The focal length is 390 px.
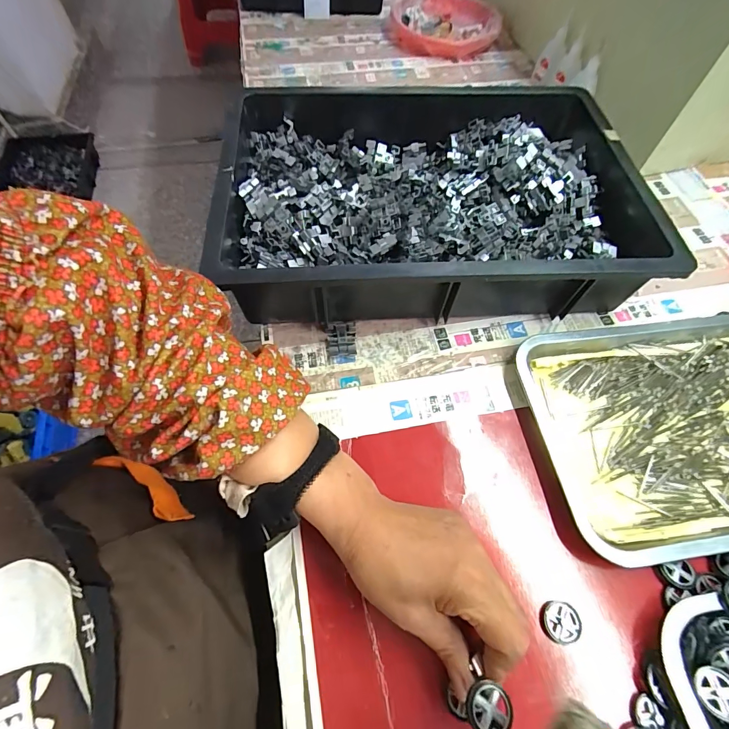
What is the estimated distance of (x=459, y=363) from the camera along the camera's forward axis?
40.8 centimetres

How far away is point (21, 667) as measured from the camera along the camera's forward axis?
0.152 meters

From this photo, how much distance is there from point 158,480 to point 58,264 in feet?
0.683

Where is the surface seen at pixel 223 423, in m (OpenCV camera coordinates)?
(-0.080, 0.034, 0.222)

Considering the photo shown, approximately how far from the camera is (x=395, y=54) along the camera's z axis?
0.766 meters

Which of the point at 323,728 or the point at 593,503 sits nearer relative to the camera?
the point at 323,728

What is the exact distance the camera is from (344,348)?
0.406 meters

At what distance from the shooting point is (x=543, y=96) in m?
0.515

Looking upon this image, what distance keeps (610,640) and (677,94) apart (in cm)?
62.0

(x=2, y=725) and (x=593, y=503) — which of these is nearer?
(x=2, y=725)

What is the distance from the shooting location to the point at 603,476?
34.9 cm

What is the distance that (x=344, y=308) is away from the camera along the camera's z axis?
0.409 m

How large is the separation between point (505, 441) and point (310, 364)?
0.202 m

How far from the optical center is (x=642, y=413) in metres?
0.380

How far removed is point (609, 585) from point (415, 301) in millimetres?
292

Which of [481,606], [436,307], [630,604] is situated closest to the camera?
[481,606]

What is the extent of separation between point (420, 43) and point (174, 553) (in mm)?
911

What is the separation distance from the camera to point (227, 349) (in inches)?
10.19

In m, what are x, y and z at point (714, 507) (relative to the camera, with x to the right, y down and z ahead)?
(0.300, 0.123, 0.336)

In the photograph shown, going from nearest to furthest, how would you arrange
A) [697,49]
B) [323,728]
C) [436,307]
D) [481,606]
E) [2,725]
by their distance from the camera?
[2,725]
[481,606]
[323,728]
[436,307]
[697,49]

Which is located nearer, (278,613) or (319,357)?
(278,613)

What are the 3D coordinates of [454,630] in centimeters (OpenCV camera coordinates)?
(5.9, 17.5, 25.8)

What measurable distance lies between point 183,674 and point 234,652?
0.051m
